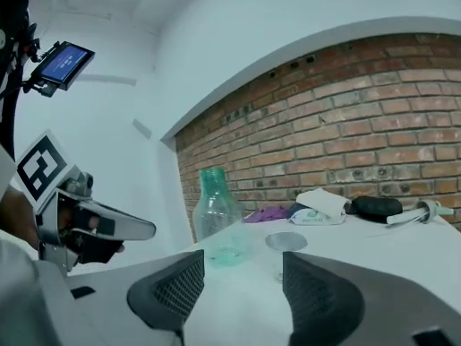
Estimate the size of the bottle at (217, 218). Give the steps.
Physical span ≈ 22.6 cm
Edges: (215, 168), (220, 263)
Apparent span = √((220 - 215)² + (263 - 168)²) = 95 px
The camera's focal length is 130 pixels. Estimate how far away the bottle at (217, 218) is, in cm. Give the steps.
Distance from the camera = focal length · physical span / apparent span = 130 · 22.6 / 95 = 30.9 cm
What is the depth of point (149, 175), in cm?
111.2
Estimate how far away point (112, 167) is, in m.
0.920
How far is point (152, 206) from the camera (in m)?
1.113
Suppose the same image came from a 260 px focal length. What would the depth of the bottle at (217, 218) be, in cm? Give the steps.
Distance from the camera = focal length · physical span / apparent span = 260 · 22.6 / 95 = 61.9 cm
